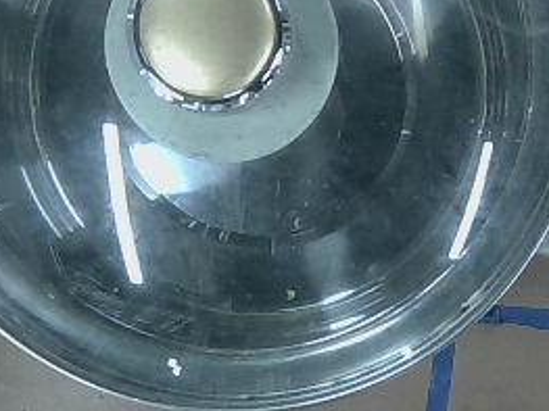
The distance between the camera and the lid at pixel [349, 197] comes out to 412 millimeters.
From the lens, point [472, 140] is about 381 millimeters away.
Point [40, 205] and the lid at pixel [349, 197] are 124 millimeters apart.
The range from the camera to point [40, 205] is 375 millimeters.
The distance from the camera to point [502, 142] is 351 millimeters.
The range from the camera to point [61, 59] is 396 millimeters.
